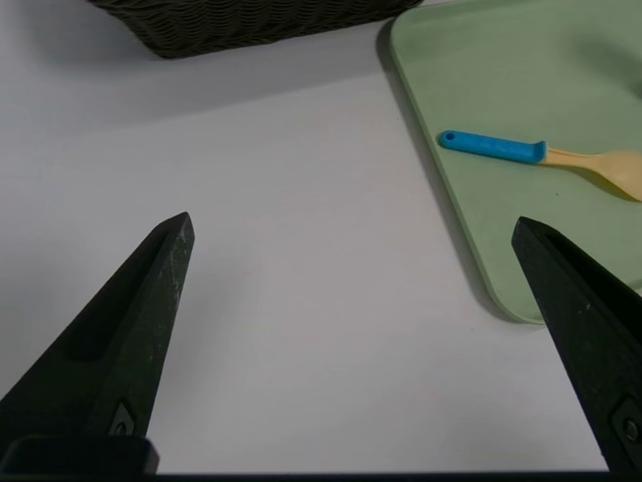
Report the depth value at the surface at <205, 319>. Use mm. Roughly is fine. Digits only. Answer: 278
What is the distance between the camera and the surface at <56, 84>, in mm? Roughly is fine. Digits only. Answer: 317
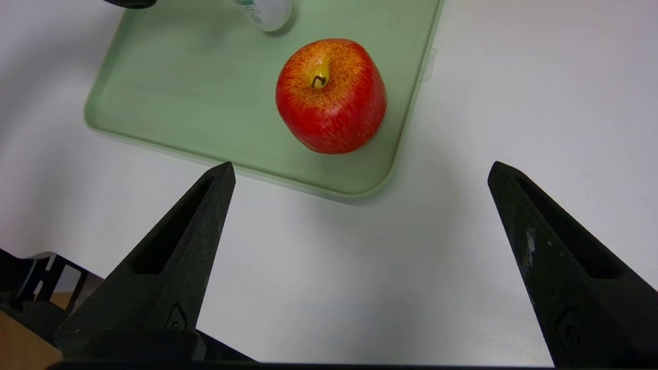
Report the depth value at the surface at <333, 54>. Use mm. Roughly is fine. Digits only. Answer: 221
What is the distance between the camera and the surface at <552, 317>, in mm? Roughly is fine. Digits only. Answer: 77
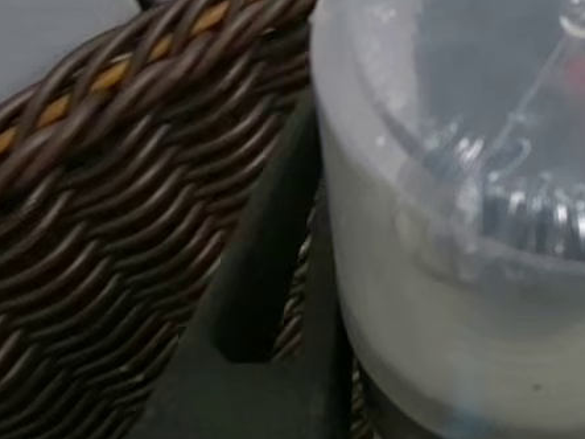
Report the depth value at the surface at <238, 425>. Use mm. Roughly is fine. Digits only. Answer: 85
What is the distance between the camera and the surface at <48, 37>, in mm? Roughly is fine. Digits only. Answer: 165
